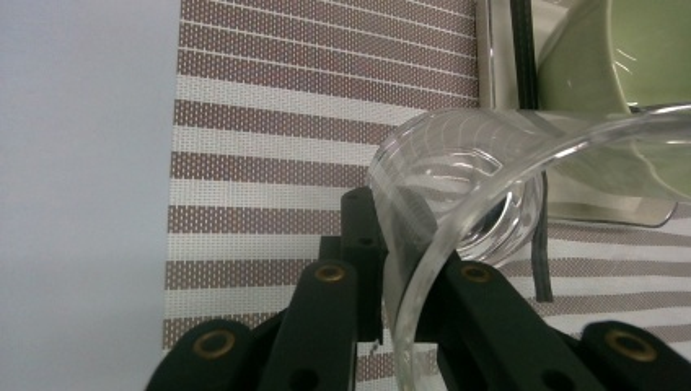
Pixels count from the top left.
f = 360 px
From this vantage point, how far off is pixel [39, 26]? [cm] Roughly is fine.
It's 14 cm away.

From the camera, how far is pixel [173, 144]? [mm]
I'd estimate 147 mm.

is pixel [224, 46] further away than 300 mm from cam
No

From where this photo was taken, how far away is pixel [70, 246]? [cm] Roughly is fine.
That's 13 cm.

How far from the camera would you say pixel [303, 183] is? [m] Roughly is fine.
Estimated at 0.16 m.

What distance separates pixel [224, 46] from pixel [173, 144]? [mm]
Just about 50 mm.

